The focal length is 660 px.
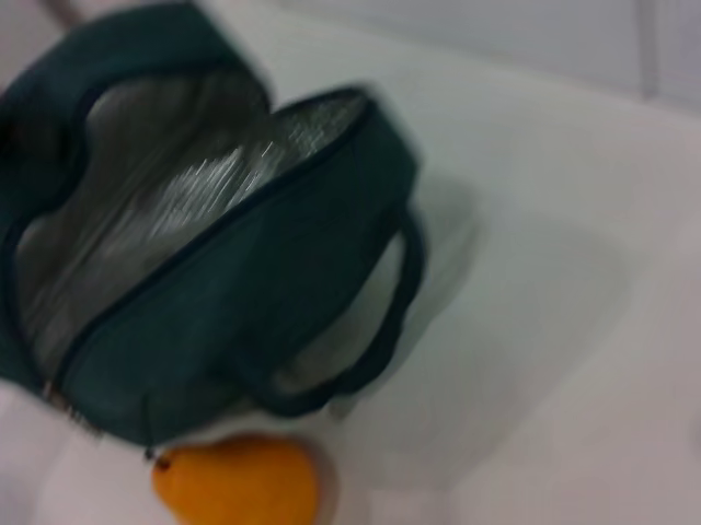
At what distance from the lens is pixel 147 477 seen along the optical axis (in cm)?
42.8

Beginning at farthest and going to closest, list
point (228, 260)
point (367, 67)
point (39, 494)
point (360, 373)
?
point (367, 67)
point (39, 494)
point (360, 373)
point (228, 260)

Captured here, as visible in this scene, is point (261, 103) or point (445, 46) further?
point (445, 46)

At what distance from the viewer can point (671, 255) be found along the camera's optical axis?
15.89 inches

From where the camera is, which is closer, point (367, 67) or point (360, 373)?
point (360, 373)

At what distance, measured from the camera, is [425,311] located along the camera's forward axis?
434 millimetres

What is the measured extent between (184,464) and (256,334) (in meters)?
0.082

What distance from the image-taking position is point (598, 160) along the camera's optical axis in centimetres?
45.4

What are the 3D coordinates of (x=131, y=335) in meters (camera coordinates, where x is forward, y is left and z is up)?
(0.285, 0.096, -0.030)

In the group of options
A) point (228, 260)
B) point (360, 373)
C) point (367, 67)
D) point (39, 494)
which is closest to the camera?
point (228, 260)

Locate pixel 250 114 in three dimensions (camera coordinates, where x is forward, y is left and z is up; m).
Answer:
(0.322, 0.052, 0.073)

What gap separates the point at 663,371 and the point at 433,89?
0.289m

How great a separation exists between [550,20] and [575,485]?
29.2 cm

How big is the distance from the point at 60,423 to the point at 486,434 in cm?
30.5

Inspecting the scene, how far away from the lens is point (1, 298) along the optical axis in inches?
11.67

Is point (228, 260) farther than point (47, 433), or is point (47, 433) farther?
point (47, 433)

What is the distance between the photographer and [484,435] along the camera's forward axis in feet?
1.219

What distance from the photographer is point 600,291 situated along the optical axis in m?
0.404

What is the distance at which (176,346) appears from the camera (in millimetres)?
282

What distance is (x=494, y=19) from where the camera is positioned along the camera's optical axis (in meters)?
0.471

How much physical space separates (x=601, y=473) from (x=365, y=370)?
133mm

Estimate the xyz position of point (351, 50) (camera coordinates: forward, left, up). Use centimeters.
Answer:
(60.3, 0.6, 19.4)

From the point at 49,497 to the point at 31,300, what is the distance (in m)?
0.197
